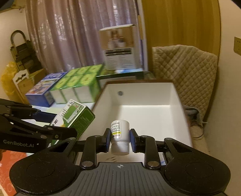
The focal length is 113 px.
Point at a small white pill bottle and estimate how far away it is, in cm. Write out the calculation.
Location: (120, 136)
Edges: (119, 119), (120, 155)
Apparent size = √((120 - 119)² + (155 - 119)²) = 36 px
Real size ≈ 4.0 cm
Depth = focal length · real size / apparent size = 113 · 4.0 / 36 = 12.6 cm
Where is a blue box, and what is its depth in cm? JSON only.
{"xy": [44, 88], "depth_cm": 54.7}
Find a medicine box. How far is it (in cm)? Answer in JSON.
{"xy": [74, 119], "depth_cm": 15.8}
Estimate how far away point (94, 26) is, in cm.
117.7
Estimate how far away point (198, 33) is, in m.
0.42
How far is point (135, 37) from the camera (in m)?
0.38
